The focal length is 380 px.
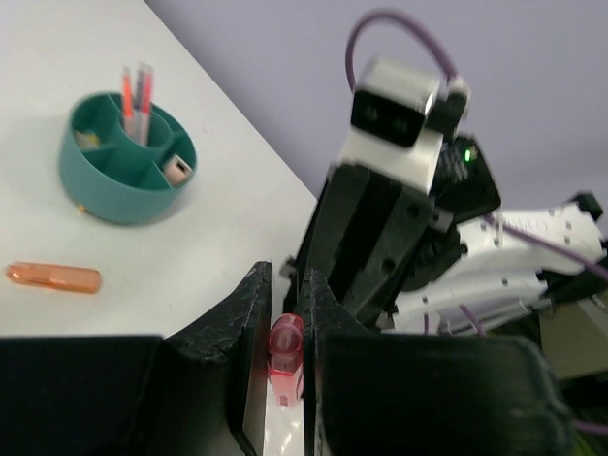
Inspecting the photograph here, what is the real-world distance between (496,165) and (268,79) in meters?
0.460

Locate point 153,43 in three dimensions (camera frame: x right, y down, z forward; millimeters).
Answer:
(-282, -346, 712)

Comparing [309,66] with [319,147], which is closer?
[309,66]

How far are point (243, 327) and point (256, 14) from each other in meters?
0.765

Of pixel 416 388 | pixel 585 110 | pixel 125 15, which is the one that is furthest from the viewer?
pixel 125 15

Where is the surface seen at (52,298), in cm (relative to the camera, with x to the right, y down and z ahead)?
(-26.5, 7.4, 39.7)

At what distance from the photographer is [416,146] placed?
22.3 cm

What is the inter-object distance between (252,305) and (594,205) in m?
0.466

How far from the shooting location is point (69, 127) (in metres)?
0.404

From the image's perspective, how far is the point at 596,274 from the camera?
0.410 metres

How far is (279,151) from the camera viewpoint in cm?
83.0

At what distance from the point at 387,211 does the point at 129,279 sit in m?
0.358

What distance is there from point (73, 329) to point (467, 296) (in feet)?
1.506

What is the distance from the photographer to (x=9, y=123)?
46.1cm

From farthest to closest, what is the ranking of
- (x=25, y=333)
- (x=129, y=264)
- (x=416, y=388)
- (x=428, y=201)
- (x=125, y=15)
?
(x=125, y=15) > (x=129, y=264) > (x=25, y=333) > (x=428, y=201) > (x=416, y=388)

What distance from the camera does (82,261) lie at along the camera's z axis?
0.436 m

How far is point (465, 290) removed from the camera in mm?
480

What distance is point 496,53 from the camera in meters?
0.577

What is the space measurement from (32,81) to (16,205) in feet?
0.656

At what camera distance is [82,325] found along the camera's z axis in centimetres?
40.2

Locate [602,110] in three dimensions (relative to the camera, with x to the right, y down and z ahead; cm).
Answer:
(43.4, -17.1, 54.9)

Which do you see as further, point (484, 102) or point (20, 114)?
point (484, 102)

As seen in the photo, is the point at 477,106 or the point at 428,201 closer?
the point at 428,201
